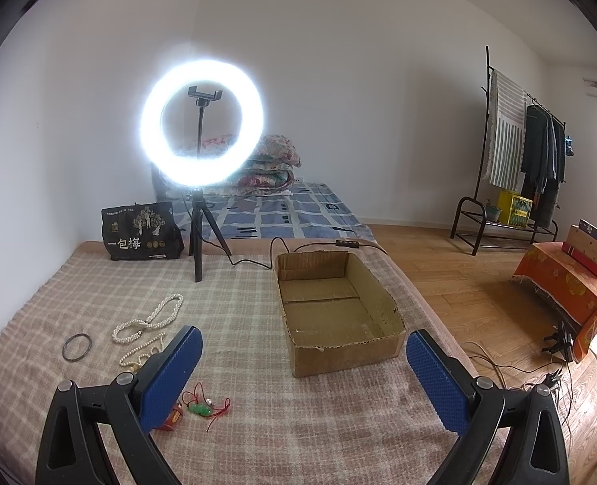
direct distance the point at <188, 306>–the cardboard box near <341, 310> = 0.287m
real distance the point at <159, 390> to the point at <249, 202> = 1.130m
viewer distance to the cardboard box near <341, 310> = 0.438m
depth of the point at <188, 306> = 0.424m
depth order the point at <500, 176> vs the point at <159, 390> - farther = The point at <500, 176>
